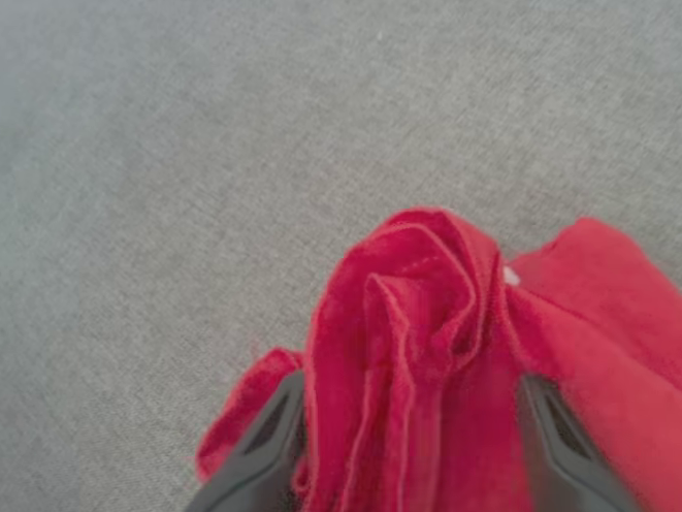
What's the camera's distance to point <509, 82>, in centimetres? 17
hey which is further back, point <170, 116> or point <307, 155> point <170, 116>
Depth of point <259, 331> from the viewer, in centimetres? 16
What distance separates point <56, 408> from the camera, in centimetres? 18
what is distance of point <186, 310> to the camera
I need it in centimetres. 18
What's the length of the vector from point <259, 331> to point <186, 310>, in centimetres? 3
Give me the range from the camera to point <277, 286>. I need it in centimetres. 17
